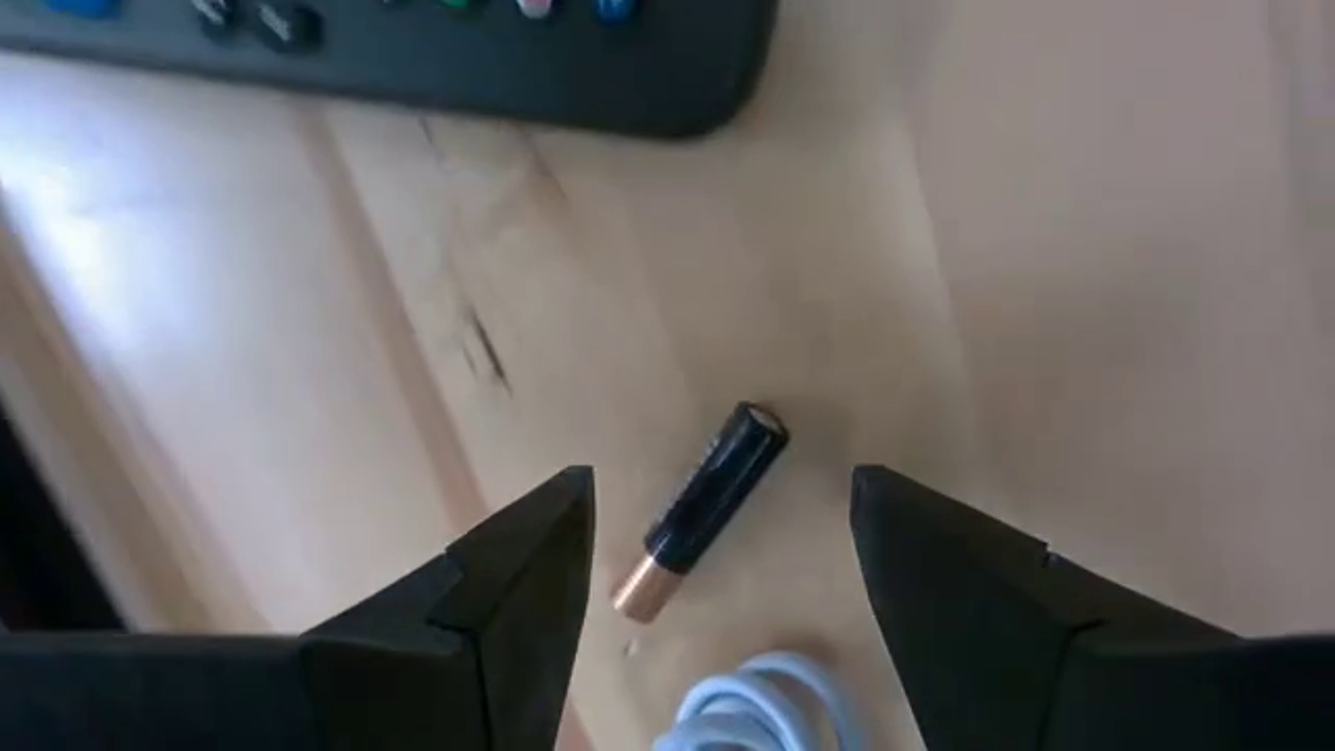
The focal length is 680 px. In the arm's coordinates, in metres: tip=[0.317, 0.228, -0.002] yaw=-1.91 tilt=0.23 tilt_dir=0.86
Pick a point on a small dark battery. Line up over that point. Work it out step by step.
Small dark battery: at (699, 512)
Spot straight below the gripper: (736, 491)
Error right in the picture ≈ -0.006 m
Error up in the picture ≈ -0.004 m
Picture right, in the arm's axes = (cos(yaw), sin(yaw)) = (cos(-1.91), sin(-1.91)) = (-0.333, -0.943)
Picture up, in the arm's axes = (-sin(yaw), cos(yaw)) = (0.943, -0.333)
Move = error right × picture right + error up × picture up = -0.006 × (-0.333, -0.943) + (-0.004) × (0.943, -0.333) = (-0.002, 0.007) m
New position = tip + move = (0.317, 0.228) + (-0.002, 0.007) = (0.315, 0.235) m
Distance to move = √((-0.002)² + 0.007²) = 0.007 m
Lined up already (within 0.02 m)? 0.007 < 0.02, so yes
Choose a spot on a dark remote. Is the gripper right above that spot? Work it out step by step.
Dark remote: at (437, 51)
Spot straight below the gripper: (736, 491)
Error right in the picture ≈ -0.043 m
Error up in the picture ≈ 0.068 m
Picture right, in the arm's axes = (cos(yaw), sin(yaw)) = (cos(-1.91), sin(-1.91)) = (-0.333, -0.943)
Picture up, in the arm's axes = (-sin(yaw), cos(yaw)) = (0.943, -0.333)
Move = error right × picture right + error up × picture up = -0.043 × (-0.333, -0.943) + 0.068 × (0.943, -0.333) = (0.078, 0.018) m
New position = tip + move = (0.317, 0.228) + (0.078, 0.018) = (0.395, 0.246) m
Distance to move = √(0.078² + 0.018²) = 0.080 m
Lined up (within 0.02 m)? 0.080 ≥ 0.02, so no
